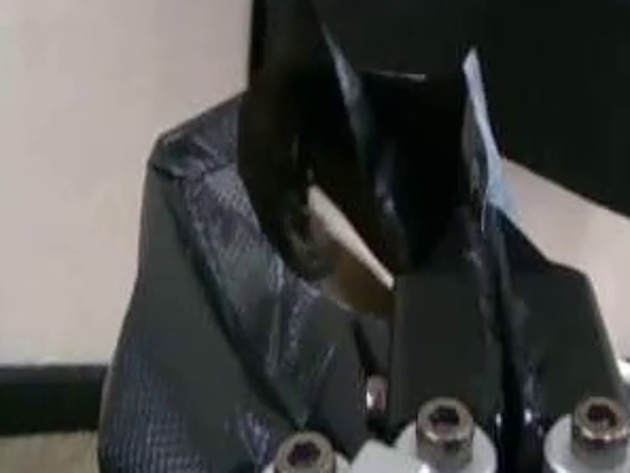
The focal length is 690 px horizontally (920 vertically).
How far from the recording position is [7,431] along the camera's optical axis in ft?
1.81

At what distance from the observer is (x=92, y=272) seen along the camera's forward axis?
0.51 meters

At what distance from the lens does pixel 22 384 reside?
0.54 meters

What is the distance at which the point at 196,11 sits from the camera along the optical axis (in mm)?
435

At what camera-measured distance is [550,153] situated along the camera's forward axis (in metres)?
0.47

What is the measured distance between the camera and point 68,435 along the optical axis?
0.56 m

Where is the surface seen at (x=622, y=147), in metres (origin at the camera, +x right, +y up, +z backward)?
(0.215, 0.047, -0.452)

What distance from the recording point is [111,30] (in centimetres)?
43.2

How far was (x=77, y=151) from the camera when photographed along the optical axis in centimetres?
46.5

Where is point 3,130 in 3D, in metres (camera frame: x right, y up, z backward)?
(-0.186, 0.048, -0.452)

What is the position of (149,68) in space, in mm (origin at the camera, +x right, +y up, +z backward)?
(-99, 77, -446)

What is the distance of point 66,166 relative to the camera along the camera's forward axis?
46.8 cm

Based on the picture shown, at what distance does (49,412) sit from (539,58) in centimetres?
40.9
